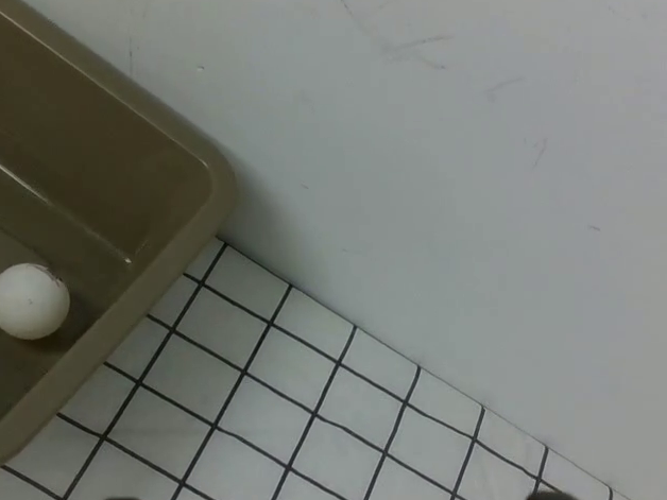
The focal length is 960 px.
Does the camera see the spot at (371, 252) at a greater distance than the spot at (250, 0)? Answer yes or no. yes
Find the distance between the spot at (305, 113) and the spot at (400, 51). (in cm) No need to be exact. 7 centimetres
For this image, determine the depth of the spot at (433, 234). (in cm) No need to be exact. 52 centimetres
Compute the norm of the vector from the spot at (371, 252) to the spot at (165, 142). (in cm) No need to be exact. 13 centimetres
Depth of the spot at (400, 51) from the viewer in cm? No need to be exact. 46 centimetres
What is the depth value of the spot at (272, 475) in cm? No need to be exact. 52 centimetres
